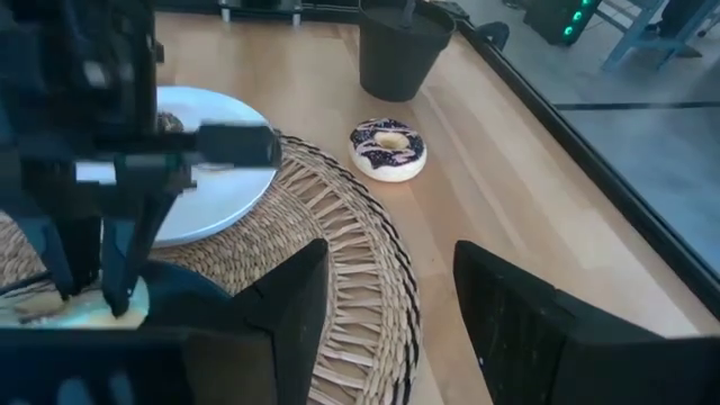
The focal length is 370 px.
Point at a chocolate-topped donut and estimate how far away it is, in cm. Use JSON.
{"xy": [388, 152], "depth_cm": 37.1}
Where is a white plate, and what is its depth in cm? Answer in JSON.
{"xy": [210, 206], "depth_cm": 31.0}
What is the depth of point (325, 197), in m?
0.346
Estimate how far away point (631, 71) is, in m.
3.144
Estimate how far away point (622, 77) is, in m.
3.037
